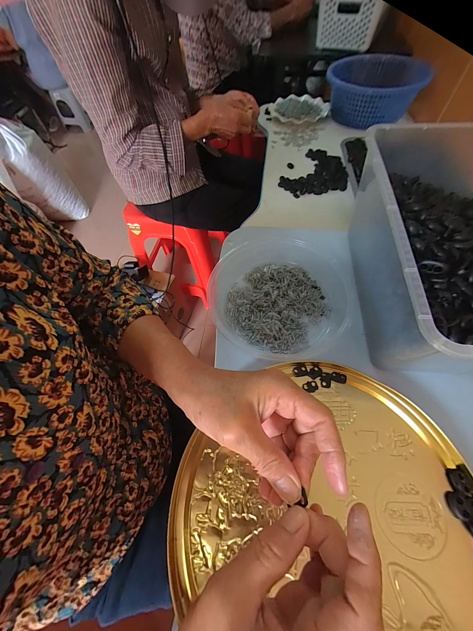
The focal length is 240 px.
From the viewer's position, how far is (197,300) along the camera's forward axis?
1102mm

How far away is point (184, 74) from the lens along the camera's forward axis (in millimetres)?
717

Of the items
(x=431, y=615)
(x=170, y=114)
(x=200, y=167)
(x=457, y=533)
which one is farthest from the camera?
(x=200, y=167)

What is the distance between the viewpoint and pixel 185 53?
1061 mm

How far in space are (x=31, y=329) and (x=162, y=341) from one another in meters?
0.102

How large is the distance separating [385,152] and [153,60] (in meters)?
0.582

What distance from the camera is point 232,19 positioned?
88.8 centimetres

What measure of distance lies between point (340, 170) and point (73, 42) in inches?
23.87

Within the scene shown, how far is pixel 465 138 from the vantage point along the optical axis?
0.984ft

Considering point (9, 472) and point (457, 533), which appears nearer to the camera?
point (9, 472)

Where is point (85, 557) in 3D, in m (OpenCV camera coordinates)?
(-0.159, 0.254, 0.251)

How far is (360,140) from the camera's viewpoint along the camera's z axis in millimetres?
586

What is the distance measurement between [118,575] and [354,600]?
33.5cm

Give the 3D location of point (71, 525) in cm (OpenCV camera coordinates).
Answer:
(-13.8, 17.5, 19.9)

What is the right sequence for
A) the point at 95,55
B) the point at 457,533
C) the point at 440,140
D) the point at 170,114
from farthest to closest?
the point at 170,114 > the point at 95,55 > the point at 440,140 > the point at 457,533

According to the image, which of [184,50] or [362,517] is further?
[184,50]

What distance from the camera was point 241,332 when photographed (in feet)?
1.086

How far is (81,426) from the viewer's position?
20.2 cm

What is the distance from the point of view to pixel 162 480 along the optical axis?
343mm

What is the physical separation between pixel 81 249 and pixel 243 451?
0.263 m

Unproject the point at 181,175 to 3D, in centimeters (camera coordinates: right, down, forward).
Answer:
(-15.8, -40.0, 68.2)

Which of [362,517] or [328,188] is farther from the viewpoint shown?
[328,188]

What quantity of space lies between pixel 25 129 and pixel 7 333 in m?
1.845
